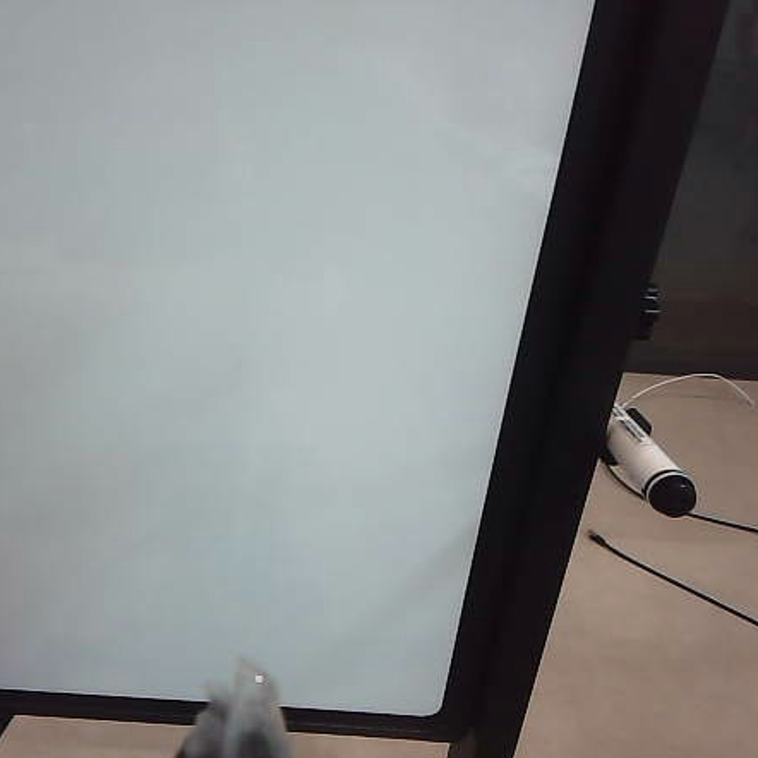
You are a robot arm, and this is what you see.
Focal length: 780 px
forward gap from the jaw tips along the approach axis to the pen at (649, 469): 16.1 cm.
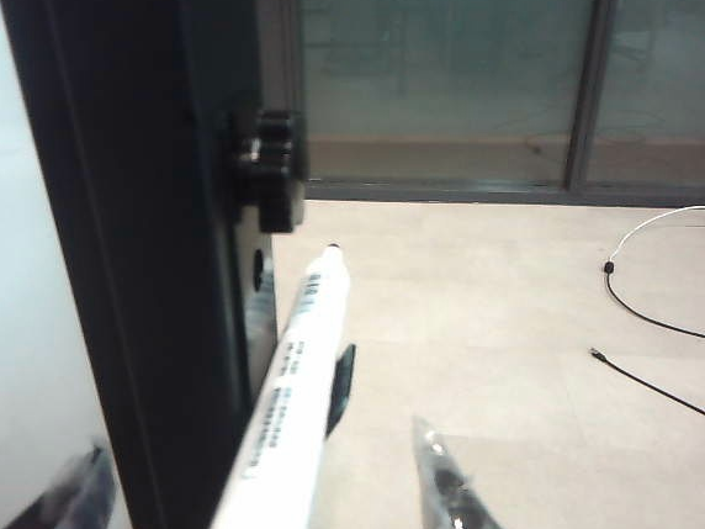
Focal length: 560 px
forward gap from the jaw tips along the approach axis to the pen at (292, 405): 1.3 cm.
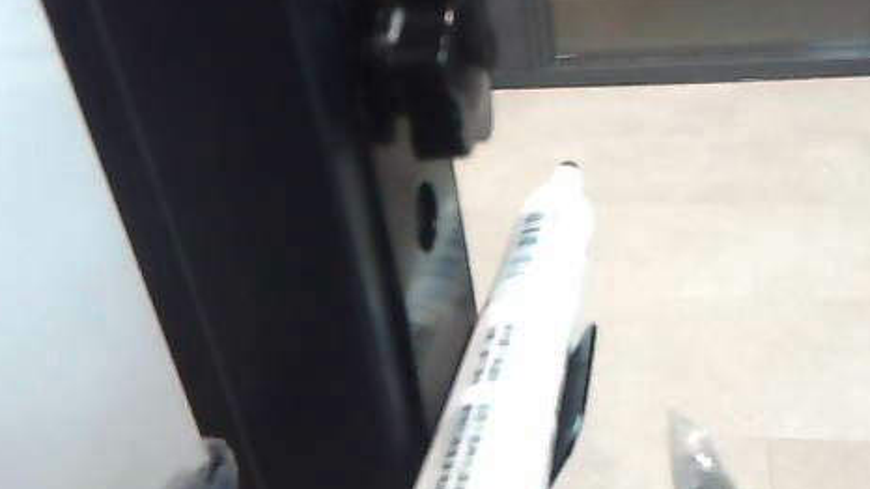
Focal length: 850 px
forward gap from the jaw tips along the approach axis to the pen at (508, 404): 1.1 cm.
